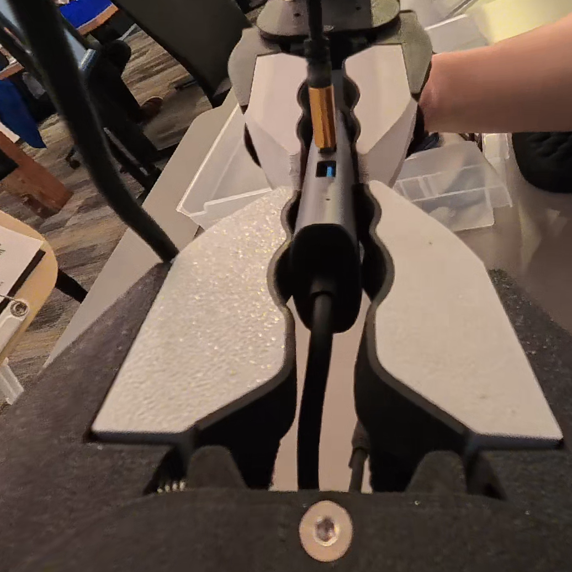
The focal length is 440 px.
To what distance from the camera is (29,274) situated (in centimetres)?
40.1

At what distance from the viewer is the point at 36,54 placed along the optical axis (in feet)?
0.181

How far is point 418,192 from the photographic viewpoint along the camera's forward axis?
1.131ft

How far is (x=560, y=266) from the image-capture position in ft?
1.019

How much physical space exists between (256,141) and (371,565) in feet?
0.492

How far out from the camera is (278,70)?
0.620ft

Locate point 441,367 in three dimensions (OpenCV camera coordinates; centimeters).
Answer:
(2.6, 1.3, 7.4)

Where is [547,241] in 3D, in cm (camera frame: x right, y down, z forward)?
(20.6, -3.7, 32.7)

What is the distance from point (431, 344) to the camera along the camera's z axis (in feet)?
0.253

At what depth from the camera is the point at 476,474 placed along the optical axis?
65 millimetres

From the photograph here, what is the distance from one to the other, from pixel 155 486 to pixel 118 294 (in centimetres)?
56.6

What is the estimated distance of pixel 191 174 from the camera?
0.716 meters

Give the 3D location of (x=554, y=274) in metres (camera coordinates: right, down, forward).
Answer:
(0.198, -0.010, 0.310)

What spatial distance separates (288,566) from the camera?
5.2 cm
